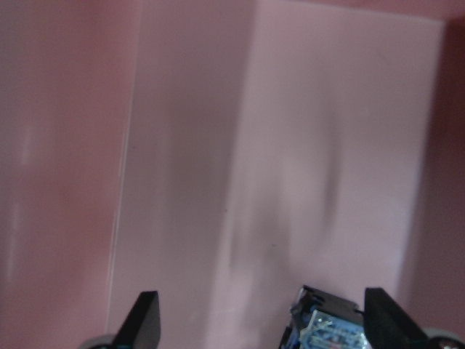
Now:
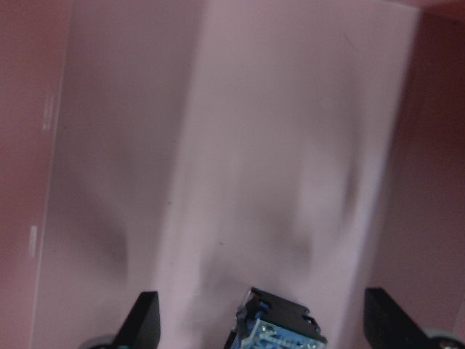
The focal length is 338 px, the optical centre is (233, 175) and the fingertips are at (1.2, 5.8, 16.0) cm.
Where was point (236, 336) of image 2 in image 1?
[293, 330]
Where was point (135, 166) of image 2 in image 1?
[194, 178]
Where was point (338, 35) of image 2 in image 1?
[371, 50]
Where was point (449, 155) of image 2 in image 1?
out of view
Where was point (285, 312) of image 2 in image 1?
[337, 305]
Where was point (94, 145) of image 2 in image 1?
[159, 162]
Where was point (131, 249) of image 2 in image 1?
[191, 255]
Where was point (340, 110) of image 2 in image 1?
[376, 117]
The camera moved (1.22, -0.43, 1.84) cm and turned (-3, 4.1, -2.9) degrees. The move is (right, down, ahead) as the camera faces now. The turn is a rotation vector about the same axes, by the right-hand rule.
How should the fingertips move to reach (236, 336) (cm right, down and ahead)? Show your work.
Match in image 1: (293, 330)
Lens distortion: small
With the camera's turn undone = (293, 330) rotated by (3, -4.1, 2.9) degrees = (260, 310)
Shift in y = 310 - 336 = -26 px
Pixels from centre = 310 - 175 = 135 px
Depth = (focal length * move down - pixels from centre * move ahead) / shift = (338 * (-0.43) - 135 * 1.84) / (-26) = (-145.34 - 248.4) / (-26) = -393.74 / (-26) = 15.1 cm
Right of the camera = (x - centre x) * depth / focal length = (236 - 233) * 15.1 / 338 = 0.1 cm
Down from the camera = (y - centre y) * depth / focal length = (336 - 175) * 15.1 / 338 = 7.2 cm
Offset = (right, down, depth) - fingertips = (0.1, 7.2, 15.1) - (1.2, 5.8, 16.0) = (-1.1, 1.4, -0.9) cm
If I closed now, would that point be between the fingertips? maybe
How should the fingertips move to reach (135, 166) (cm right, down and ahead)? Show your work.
Match in image 1: (194, 178)
Lens distortion: small
With the camera's turn undone = (194, 178) rotated by (3, -4.1, 2.9) degrees = (170, 158)
Shift in x = 170 - 135 = 35 px
Pixels from centre = 170 - 233 = -63 px
Depth = (focal length * move right - pixels from centre * move ahead) / shift = (338 * 1.22 - (-63) * 1.84) / 35 = (412.36 - (-115.92)) / 35 = 528.28 / 35 = 15.1 cm
Right of the camera = (x - centre x) * depth / focal length = (135 - 233) * 15.1 / 338 = -4.4 cm
Down from the camera = (y - centre y) * depth / focal length = (166 - 175) * 15.1 / 338 = -0.4 cm
Offset = (right, down, depth) - fingertips = (-4.4, -0.4, 15.1) - (1.2, 5.8, 16.0) = (-5.6, -6.2, -0.9) cm
If I closed now, would that point be between the fingertips? no
